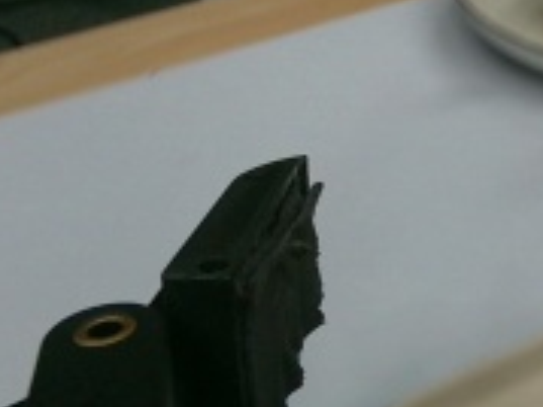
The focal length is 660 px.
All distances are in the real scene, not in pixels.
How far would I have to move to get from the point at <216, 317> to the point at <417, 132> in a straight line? 24.4cm
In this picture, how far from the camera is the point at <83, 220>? 30.4cm
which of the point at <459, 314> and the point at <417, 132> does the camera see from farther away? the point at <417, 132>
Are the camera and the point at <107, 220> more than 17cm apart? yes
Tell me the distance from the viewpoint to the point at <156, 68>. 40.7cm
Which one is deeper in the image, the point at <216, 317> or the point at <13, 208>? the point at <13, 208>
